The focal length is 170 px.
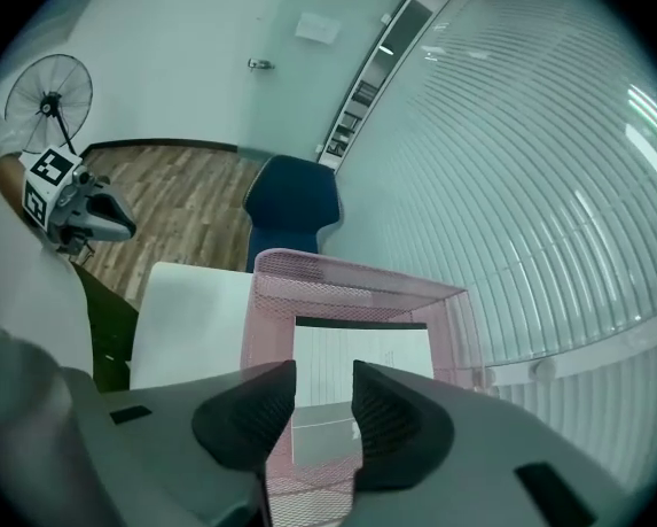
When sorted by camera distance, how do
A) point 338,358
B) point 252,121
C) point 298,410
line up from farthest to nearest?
point 252,121 > point 338,358 > point 298,410

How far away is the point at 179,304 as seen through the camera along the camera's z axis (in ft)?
1.030

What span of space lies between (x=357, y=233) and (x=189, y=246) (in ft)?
4.179

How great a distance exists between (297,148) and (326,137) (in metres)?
0.339

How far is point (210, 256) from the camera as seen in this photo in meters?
1.174

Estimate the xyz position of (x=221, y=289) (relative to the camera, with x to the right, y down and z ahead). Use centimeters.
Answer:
(-25.2, 6.1, 36.7)

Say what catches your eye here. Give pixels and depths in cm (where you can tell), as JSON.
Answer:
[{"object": "organizer", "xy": [349, 279], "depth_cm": 19.2}, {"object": "floor fan", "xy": [56, 93]}, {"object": "notebook", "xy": [360, 348], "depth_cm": 18.2}]

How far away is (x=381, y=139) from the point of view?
631 millimetres

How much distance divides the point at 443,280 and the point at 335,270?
11.12 inches

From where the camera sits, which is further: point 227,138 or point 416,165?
point 227,138

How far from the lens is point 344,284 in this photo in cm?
19.9

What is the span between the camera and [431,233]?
14.69 inches

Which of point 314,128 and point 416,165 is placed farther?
point 314,128

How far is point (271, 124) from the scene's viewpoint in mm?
1466

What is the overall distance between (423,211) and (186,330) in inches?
24.72

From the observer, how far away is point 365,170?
2.374ft

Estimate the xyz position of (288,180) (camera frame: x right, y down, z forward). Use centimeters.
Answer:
(-17.1, -35.6, 69.6)

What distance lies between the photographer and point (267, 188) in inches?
27.21
